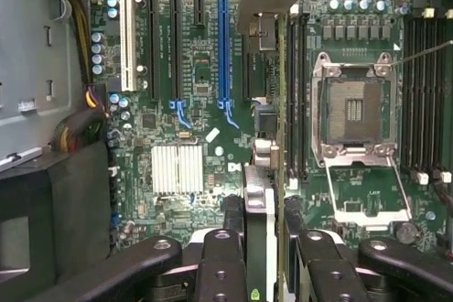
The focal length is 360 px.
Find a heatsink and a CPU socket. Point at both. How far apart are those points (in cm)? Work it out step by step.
Heatsink: pixel (177, 165), depth ≈ 31.7 cm
CPU socket: pixel (352, 94), depth ≈ 32.0 cm
Offset across the image ≈ 16.7 cm
Depth offset = 32.0 - 31.7 = 0.3 cm
Straight-line distance = √(offset across the image² + depth offset²) = √(16.7² + 0.3²) = 16.7 cm
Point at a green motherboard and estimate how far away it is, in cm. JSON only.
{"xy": [169, 119], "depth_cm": 31.8}
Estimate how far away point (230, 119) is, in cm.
31.9
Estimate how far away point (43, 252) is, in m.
0.202
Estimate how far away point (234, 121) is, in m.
0.320
